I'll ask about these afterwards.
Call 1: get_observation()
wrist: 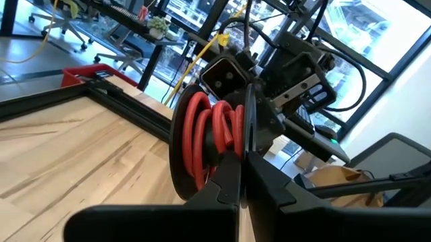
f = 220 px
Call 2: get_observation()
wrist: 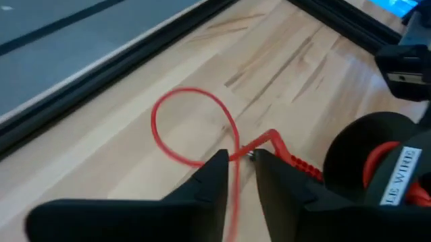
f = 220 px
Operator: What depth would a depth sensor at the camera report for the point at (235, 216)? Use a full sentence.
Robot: From the lens, the point at (235, 216) is about 0.22 m away.
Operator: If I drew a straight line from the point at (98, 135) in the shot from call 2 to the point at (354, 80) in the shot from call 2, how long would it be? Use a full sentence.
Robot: The vector from the point at (98, 135) in the shot from call 2 to the point at (354, 80) in the shot from call 2 has a length of 0.38 m.
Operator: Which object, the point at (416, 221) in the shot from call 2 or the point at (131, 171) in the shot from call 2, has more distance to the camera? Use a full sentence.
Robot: Of the pair the point at (416, 221) in the shot from call 2 and the point at (131, 171) in the shot from call 2, the one farther out is the point at (131, 171) in the shot from call 2.
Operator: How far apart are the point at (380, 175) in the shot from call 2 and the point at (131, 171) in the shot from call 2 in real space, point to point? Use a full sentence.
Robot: The real-world distance between the point at (380, 175) in the shot from call 2 and the point at (131, 171) in the shot from call 2 is approximately 0.21 m.
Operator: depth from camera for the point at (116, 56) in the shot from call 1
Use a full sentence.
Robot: By my estimate, the point at (116, 56) in the shot from call 1 is 2.69 m from the camera.
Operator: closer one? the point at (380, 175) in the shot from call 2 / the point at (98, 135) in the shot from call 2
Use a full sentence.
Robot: For the point at (380, 175) in the shot from call 2 versus the point at (98, 135) in the shot from call 2, closer to the camera is the point at (380, 175) in the shot from call 2.
